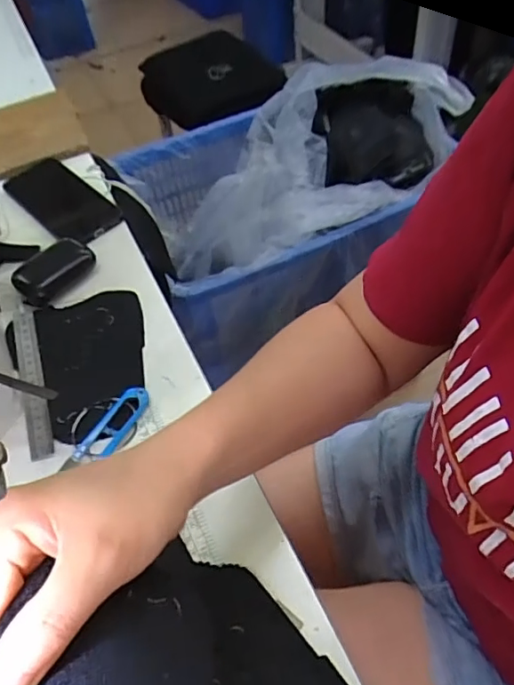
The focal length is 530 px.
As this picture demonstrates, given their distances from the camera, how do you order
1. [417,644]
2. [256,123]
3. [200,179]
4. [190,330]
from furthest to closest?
[200,179]
[256,123]
[190,330]
[417,644]

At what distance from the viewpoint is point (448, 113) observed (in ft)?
3.035

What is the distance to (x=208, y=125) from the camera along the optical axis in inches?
48.17

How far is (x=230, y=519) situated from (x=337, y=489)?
19.3cm

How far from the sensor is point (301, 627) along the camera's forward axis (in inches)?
14.33

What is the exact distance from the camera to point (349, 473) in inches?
22.36

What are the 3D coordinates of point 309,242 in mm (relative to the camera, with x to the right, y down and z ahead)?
(85, -162, 858)

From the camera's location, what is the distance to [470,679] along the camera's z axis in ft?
1.403

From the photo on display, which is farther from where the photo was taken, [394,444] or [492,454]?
[394,444]

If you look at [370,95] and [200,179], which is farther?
[200,179]

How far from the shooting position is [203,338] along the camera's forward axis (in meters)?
0.919

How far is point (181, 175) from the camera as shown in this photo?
125.9cm

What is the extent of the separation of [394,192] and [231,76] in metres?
1.227

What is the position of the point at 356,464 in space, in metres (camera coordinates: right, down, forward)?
(0.107, 0.131, 0.574)

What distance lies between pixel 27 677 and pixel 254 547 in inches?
8.86

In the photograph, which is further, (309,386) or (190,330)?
(190,330)

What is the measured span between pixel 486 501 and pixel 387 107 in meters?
0.844

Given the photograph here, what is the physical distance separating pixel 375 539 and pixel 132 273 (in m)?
0.382

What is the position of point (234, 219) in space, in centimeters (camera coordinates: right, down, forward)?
(-4.1, -22.1, 96.2)

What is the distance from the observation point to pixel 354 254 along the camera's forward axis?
92.6 cm

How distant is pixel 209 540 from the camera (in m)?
0.396

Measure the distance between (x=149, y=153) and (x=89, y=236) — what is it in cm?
65.6

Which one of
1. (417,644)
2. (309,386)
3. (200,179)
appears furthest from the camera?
(200,179)
